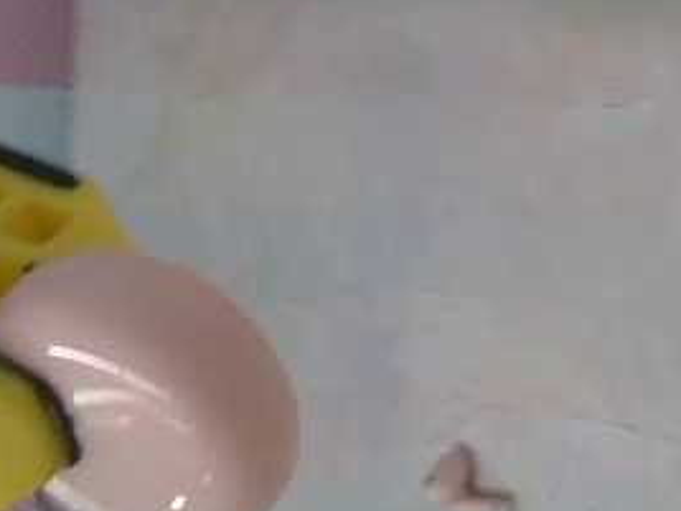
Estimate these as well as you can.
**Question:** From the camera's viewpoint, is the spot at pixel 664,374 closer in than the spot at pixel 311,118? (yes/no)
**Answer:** Yes.

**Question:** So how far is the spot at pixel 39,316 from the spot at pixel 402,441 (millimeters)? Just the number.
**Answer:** 213

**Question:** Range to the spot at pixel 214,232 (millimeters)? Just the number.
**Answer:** 480

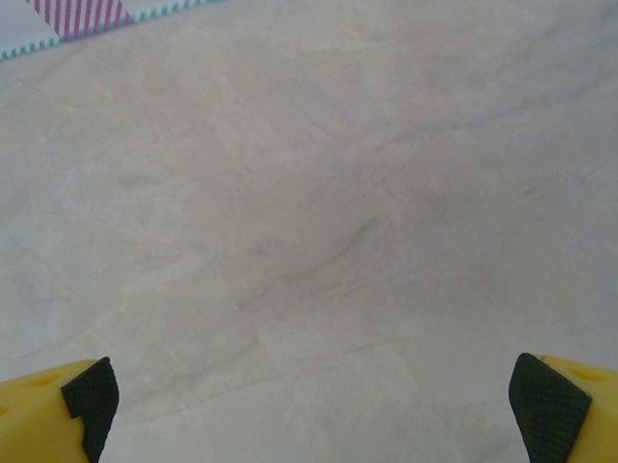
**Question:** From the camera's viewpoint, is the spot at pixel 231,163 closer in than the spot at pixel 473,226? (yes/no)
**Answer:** No.

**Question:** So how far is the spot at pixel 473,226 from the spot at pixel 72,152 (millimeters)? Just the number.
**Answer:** 310

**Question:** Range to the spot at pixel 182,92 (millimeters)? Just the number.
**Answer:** 324

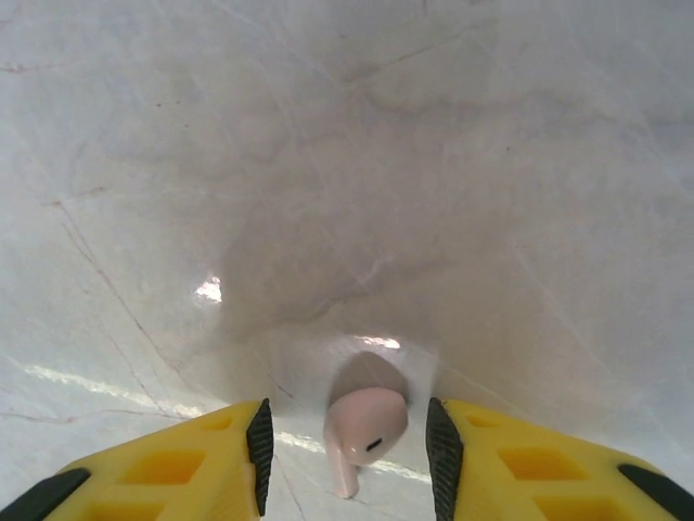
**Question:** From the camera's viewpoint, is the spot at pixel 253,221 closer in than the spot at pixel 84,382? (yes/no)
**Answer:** Yes.

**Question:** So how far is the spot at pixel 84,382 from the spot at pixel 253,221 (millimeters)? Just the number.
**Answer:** 62

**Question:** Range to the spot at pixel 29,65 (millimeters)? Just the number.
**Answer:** 72

